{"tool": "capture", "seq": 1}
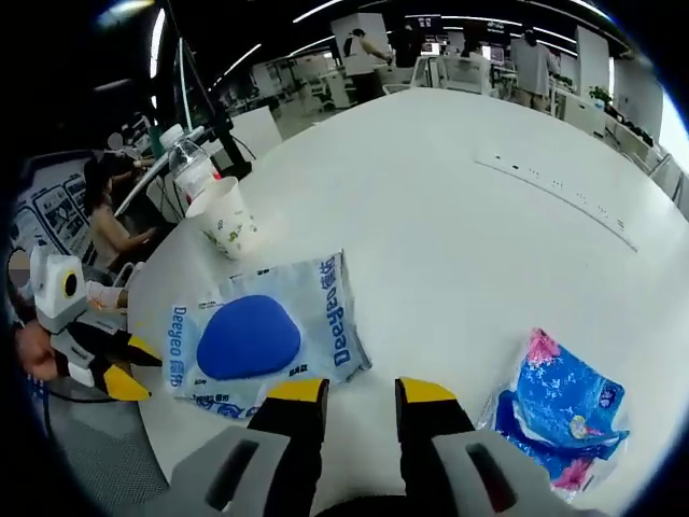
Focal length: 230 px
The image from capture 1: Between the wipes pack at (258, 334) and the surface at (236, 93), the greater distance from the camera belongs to the surface at (236, 93).
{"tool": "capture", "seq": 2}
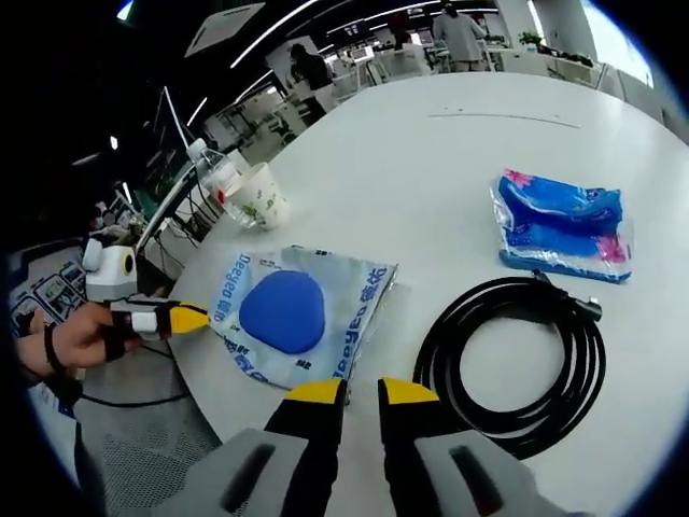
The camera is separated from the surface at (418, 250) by 18.4 cm.
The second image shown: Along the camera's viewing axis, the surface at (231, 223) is 41.4 cm out.
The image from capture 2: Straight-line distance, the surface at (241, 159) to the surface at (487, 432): 209.7 cm.
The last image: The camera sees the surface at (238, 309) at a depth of 21.7 cm.
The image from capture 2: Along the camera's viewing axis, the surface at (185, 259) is 123.3 cm out.
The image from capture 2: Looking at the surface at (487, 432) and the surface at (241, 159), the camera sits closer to the surface at (487, 432).
